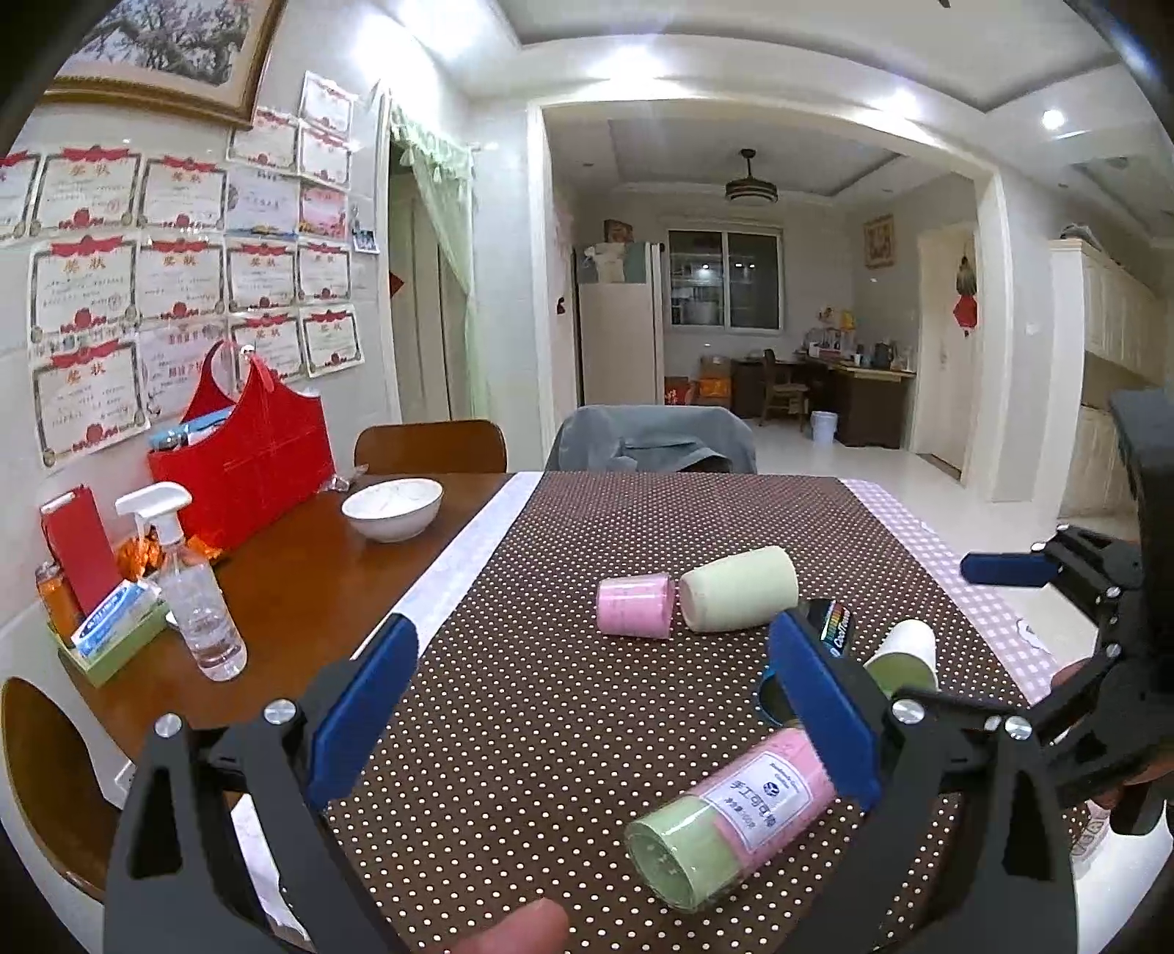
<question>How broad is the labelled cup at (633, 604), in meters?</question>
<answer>0.069 m.</answer>
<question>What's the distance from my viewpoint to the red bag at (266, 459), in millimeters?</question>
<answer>710 mm.</answer>
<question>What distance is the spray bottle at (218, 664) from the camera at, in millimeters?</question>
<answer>319 mm.</answer>
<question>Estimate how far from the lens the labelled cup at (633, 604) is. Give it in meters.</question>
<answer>0.398 m.</answer>
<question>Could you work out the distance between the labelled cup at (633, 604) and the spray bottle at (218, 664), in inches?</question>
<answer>17.0 in.</answer>
